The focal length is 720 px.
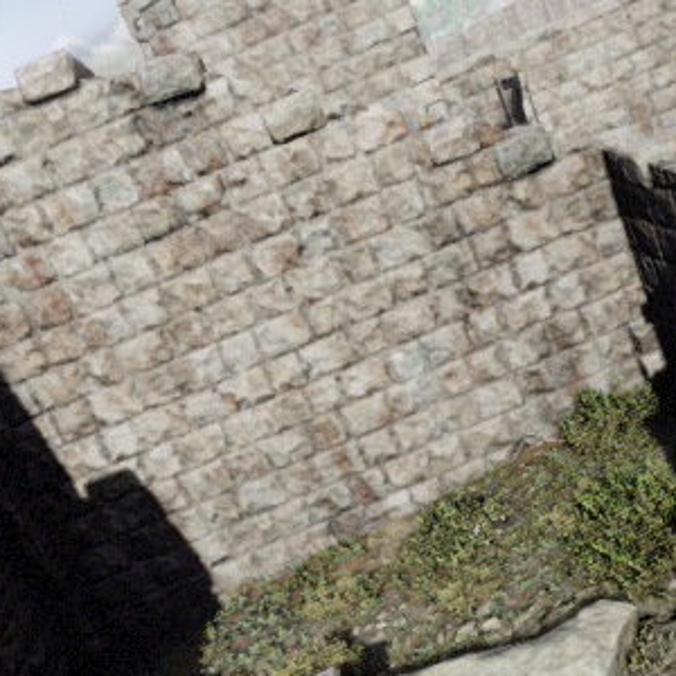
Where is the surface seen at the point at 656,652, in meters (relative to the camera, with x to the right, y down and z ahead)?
(2.63, 2.58, 5.76)

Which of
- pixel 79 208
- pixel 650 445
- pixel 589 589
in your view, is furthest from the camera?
pixel 79 208

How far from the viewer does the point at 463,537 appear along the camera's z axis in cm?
845

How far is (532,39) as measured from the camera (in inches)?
523

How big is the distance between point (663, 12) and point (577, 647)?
39.0ft

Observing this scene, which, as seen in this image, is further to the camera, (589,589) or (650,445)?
(650,445)

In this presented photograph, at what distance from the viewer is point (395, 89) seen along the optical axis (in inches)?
507

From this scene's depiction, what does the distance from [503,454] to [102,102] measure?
6.65 metres

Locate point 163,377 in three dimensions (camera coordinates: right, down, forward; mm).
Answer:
(-2163, 486, 9322)

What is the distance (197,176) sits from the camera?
343 inches

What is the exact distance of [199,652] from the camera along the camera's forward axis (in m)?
9.30

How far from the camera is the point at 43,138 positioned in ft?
28.3

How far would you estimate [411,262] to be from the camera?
9013 mm

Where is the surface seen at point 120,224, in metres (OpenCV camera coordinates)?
(-2.56, -1.37, 8.85)

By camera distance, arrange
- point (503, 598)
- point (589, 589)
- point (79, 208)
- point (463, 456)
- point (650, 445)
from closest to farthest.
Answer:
point (589, 589) < point (503, 598) < point (650, 445) < point (79, 208) < point (463, 456)

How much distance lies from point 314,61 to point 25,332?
701cm

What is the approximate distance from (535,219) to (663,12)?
7.02m

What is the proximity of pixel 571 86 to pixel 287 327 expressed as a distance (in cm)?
820

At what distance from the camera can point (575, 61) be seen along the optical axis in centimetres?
1333

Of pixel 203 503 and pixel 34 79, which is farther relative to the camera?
pixel 203 503

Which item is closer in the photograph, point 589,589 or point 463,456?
point 589,589

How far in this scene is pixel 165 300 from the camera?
29.8 feet

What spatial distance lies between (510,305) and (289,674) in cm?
505
